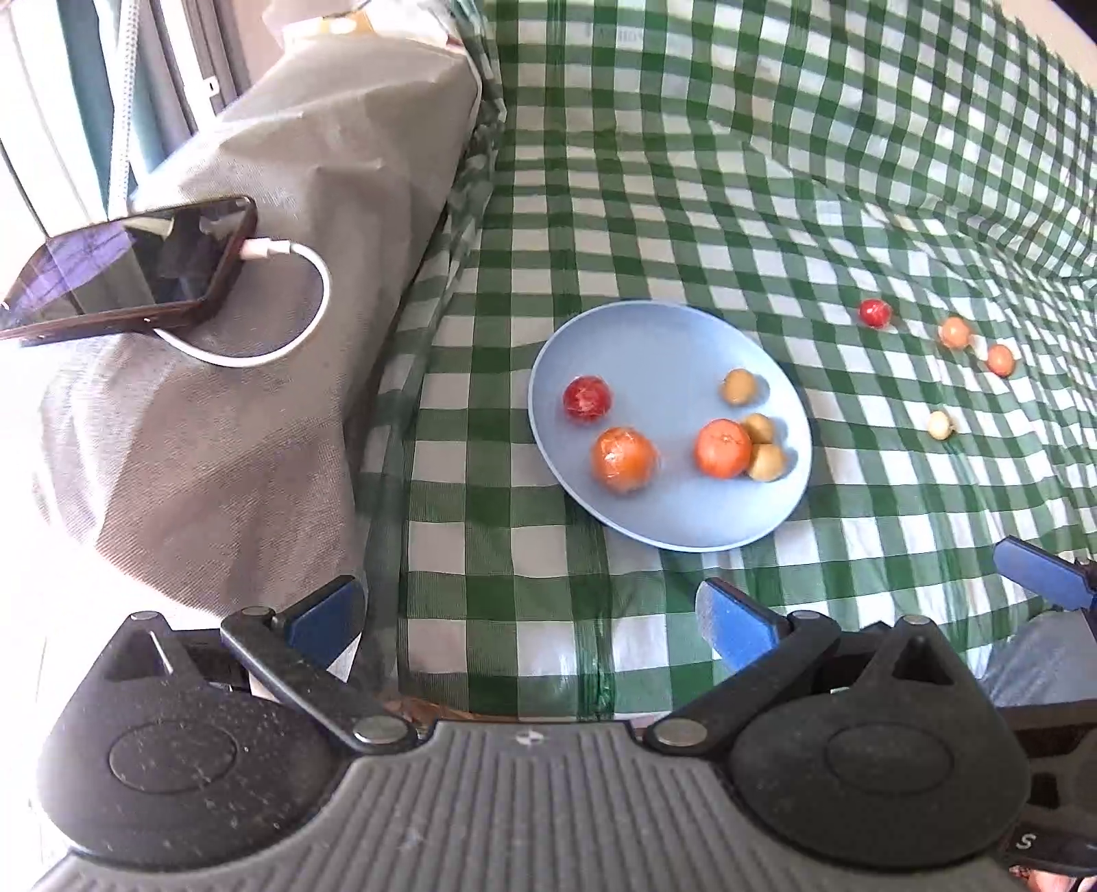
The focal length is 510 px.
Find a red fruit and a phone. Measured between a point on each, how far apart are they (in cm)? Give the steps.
Red fruit: pixel (588, 398), depth ≈ 31.6 cm
Phone: pixel (165, 267), depth ≈ 16.6 cm
Offset in the image plane ≈ 19.8 cm
Depth offset = 31.6 - 16.6 = 15.0 cm
Distance = √(offset in the image plane² + depth offset²) = √(19.8² + 15.0²) = 24.8 cm
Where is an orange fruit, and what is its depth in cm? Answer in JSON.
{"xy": [721, 450], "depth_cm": 30.2}
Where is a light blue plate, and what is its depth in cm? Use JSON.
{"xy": [664, 360], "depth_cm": 36.0}
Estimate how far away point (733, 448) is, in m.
0.300
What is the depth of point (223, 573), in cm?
16.8
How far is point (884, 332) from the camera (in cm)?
41.4
